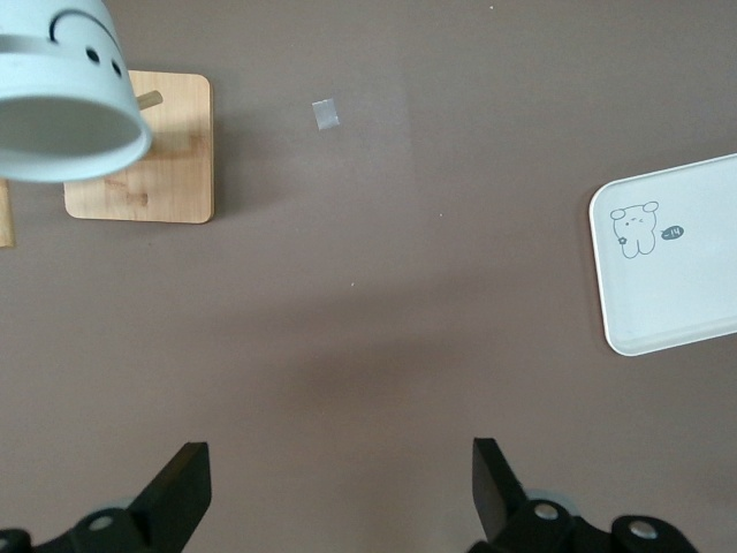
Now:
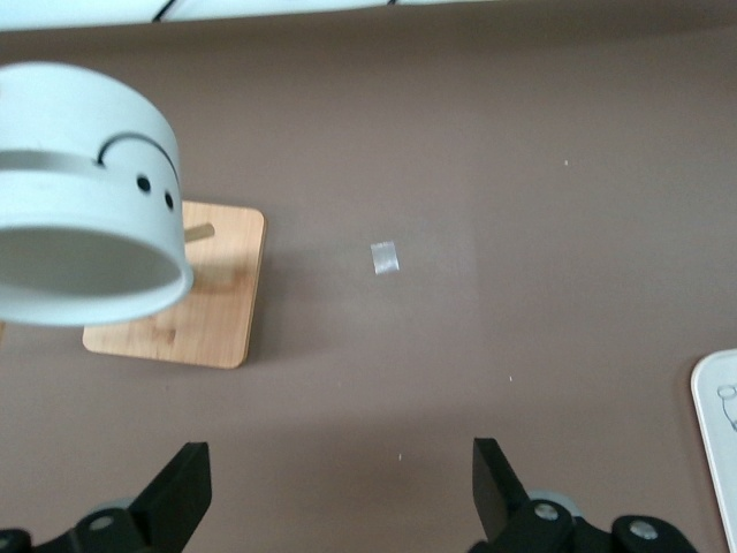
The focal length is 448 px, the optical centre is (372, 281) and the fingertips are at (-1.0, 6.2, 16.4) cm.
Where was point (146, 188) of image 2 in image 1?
[95, 59]
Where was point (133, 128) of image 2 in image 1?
[71, 5]
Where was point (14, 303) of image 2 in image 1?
[6, 164]
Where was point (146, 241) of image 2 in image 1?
[106, 103]
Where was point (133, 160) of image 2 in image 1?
[78, 35]
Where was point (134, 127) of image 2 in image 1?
[72, 4]
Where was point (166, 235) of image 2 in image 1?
[121, 98]
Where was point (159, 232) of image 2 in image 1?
[115, 95]
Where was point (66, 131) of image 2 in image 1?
[18, 13]
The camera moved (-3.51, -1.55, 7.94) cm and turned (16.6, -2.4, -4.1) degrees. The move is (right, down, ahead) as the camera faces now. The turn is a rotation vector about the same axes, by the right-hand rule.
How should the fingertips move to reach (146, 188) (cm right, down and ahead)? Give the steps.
Match in image 1: (95, 59)
Lens distortion: small, but there's too little parallax to triangulate reliably
Depth: about 18.7 cm
Right of the camera = (x - centre x) * depth / focal length = (146 - 372) * 18.7 / 448 = -9.4 cm
Down from the camera = (y - centre y) * depth / focal length = (188 - 281) * 18.7 / 448 = -3.9 cm
From the fingertips = (right, down, depth) - fingertips = (-9.4, -3.9, 18.7) - (-1.0, 6.2, 16.4) = (-8.4, -10.1, 2.3) cm
Between the fingers? no
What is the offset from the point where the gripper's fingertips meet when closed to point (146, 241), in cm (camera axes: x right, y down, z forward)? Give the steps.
Match in image 1: (106, 103)
Lens distortion: small, but there's too little parallax to triangulate reliably
Depth: about 17.6 cm
Right of the camera = (x - centre x) * depth / focal length = (146 - 372) * 17.6 / 448 = -8.9 cm
Down from the camera = (y - centre y) * depth / focal length = (241 - 281) * 17.6 / 448 = -1.6 cm
From the fingertips = (right, down, depth) - fingertips = (-8.9, -1.6, 17.6) - (-1.0, 6.2, 16.4) = (-7.9, -7.8, 1.2) cm
Between the fingers? no
